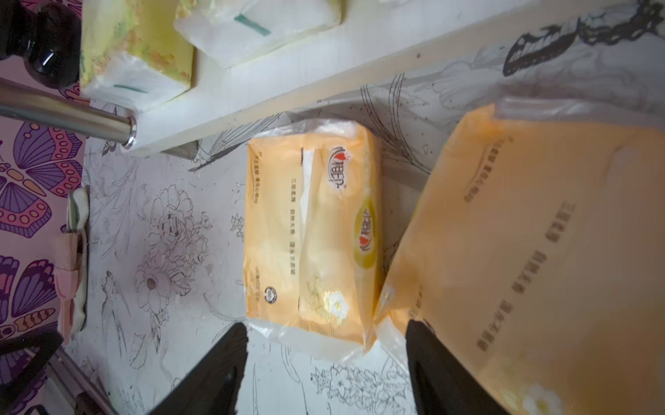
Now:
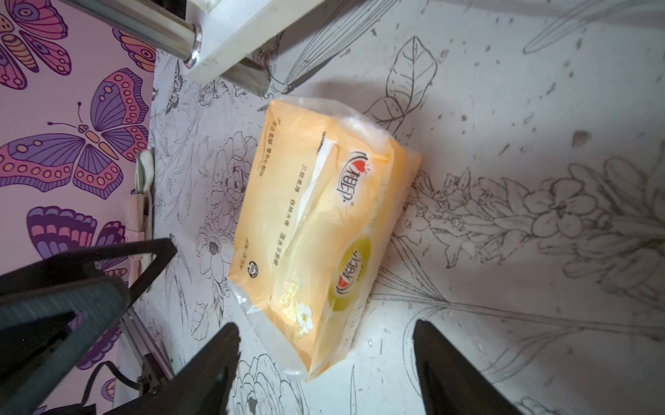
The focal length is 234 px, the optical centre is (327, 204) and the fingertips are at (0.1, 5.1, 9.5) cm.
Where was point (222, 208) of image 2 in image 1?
[159, 248]
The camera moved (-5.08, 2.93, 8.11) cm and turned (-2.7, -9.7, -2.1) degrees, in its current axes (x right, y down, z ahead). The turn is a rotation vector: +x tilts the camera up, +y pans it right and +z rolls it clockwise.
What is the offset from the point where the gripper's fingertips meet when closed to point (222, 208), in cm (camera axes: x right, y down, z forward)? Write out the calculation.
Match in image 1: (159, 248)
Lens distortion: small, but non-square pixels can throw off triangulation
Estimated depth ≈ 27.0 cm
Right of the camera = (x − centre x) × depth / focal length = (222 − 327) × 27.0 / 234 = -12.1 cm
Down from the camera = (y − centre y) × depth / focal length = (208 − 204) × 27.0 / 234 = 0.5 cm
Offset = (right, down, depth) − fingertips = (-12.1, 0.5, 27.0) − (0.1, 5.1, 9.5) = (-12.2, -4.6, 17.5) cm
Is that point where the fingertips would close? no
